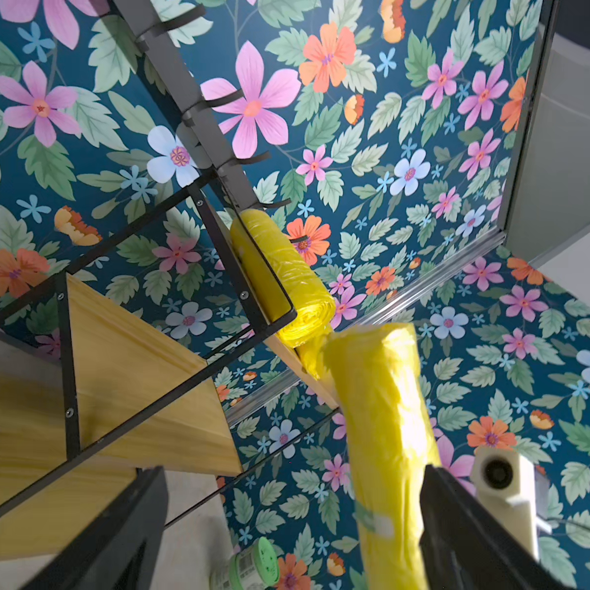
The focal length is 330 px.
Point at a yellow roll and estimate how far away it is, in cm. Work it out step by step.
Location: (373, 361)
Endpoints: (350, 465), (436, 449)
Size in pixels = sqrt((436 - 350)^2 + (465 - 449)^2) = 87 px
Real size ≈ 4.6 cm
Distance = focal length * real size / size in pixels = 330 * 4.6 / 87 = 17.4 cm
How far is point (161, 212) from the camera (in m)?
0.374
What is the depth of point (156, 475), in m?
0.088
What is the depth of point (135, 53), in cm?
36.6
